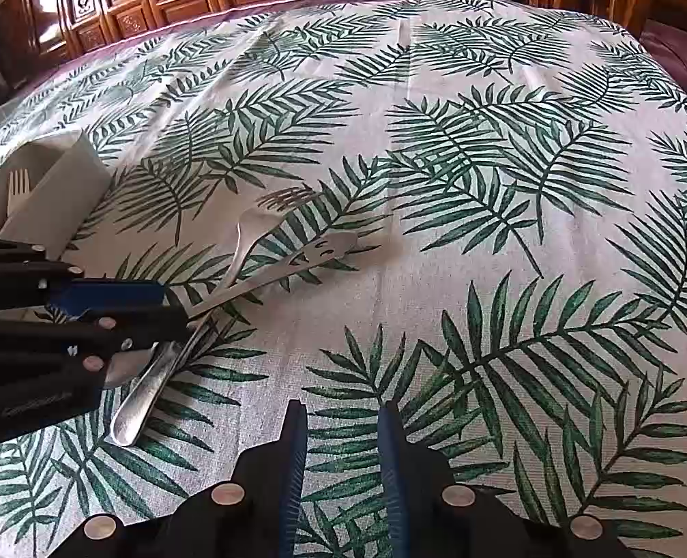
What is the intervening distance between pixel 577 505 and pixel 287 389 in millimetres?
128

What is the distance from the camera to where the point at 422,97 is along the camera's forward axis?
30.8 cm

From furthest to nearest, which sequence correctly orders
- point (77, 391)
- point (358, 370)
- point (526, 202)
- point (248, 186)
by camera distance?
point (248, 186) > point (526, 202) > point (358, 370) > point (77, 391)

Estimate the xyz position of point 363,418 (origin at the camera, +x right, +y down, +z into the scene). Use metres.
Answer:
(0.008, 0.055, 0.161)

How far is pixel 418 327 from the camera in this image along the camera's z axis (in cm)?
18.3

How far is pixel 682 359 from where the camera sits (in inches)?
5.84

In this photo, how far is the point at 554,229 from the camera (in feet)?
0.678

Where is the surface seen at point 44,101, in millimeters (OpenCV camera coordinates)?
(-542, -338, 576)

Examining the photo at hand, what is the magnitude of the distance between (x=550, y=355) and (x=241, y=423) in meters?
0.136

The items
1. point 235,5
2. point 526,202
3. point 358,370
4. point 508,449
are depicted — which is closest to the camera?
point 508,449

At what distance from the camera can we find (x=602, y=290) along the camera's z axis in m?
0.179

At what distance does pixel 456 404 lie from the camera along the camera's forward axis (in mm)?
158

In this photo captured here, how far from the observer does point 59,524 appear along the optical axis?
0.141m

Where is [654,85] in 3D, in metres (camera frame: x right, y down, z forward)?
(0.316, -0.206, 0.309)

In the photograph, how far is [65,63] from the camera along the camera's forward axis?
4.206 ft

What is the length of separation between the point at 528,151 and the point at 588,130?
0.063 meters

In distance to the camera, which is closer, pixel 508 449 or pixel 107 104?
pixel 508 449

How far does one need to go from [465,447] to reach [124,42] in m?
1.573

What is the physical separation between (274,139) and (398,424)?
0.246 metres

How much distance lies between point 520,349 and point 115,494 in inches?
7.53

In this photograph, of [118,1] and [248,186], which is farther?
[118,1]

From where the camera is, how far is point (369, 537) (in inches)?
5.15

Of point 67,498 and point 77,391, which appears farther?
point 67,498
